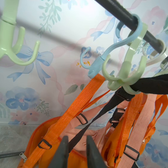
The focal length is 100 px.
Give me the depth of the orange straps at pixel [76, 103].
It's roughly 23.1 cm from the lens.
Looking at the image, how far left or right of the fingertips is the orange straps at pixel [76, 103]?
About 0.3 cm to the left, I think.
